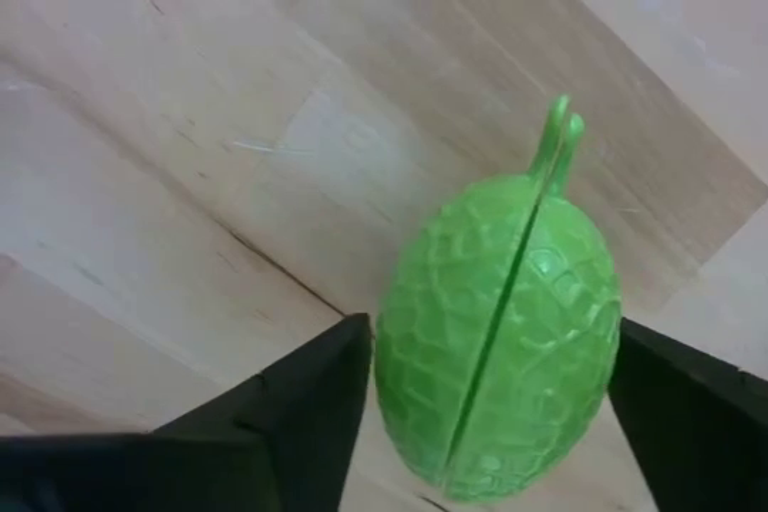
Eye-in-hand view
Estimate the distance between the camera and the light green textured toy fruit. Answer in millimetres.
=> approximately 75 mm
Is the light green textured toy fruit's width under 76 mm?
=> yep
